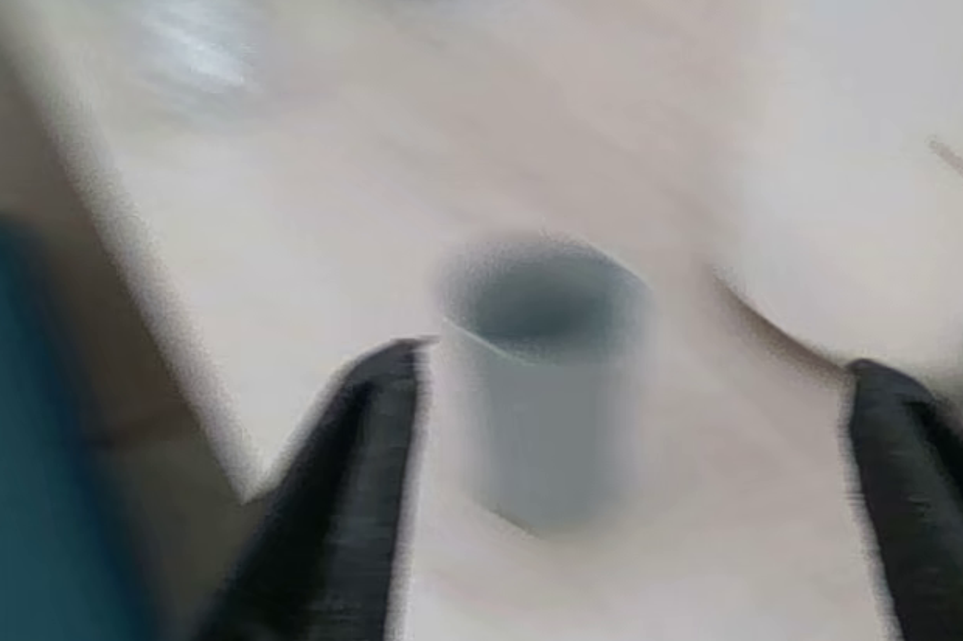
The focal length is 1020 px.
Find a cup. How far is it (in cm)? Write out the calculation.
Pixel: (539, 381)
Edges: (469, 401), (627, 373)
Size in pixels = √((627 − 469)² + (401 − 373)²) = 160 px
True size ≈ 6.7 cm
Distance = focal length × true size ÷ size in pixels = 1020 × 6.7 ÷ 160 = 42.7 cm
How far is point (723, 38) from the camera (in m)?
0.860
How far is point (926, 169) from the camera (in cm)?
45.0
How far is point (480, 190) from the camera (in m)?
0.697
